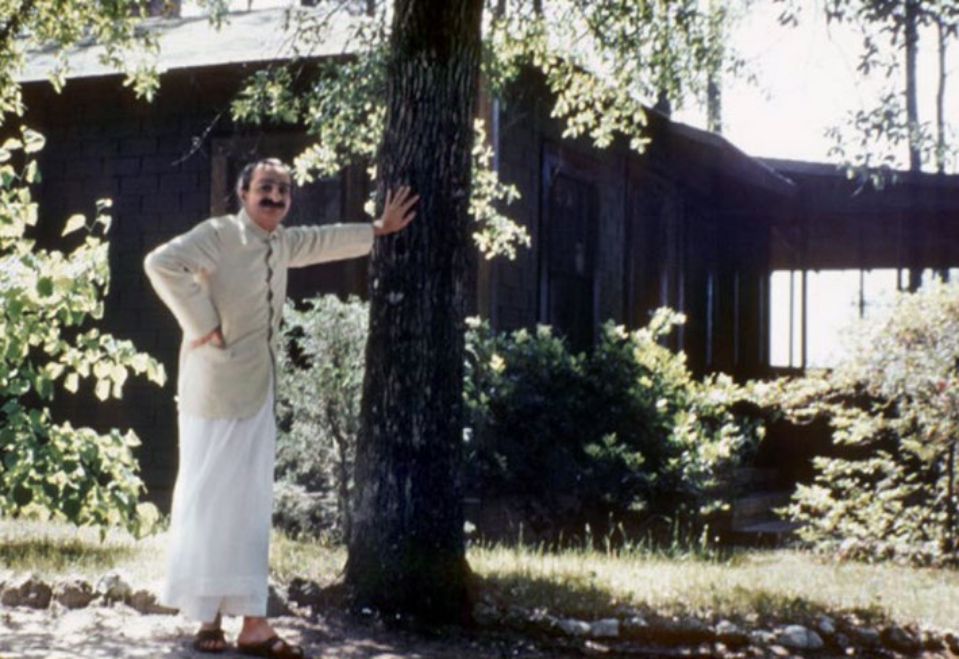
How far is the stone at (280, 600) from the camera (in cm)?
681.6
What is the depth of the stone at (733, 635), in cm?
668.8
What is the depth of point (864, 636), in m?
6.945
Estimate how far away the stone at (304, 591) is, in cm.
696.1
